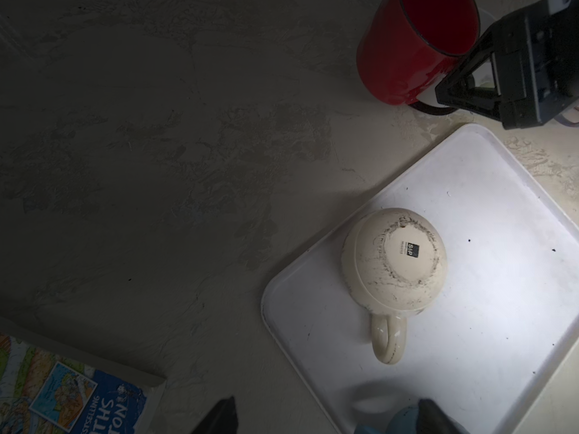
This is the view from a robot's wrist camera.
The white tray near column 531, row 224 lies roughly 398 millimetres from the fingertips.
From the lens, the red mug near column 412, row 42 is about 237 millimetres away.
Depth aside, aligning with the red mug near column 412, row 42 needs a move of 74 millimetres to the right and 107 millimetres up.
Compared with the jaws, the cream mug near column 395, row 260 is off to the right.
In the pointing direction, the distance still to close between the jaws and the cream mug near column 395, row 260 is 143 millimetres.
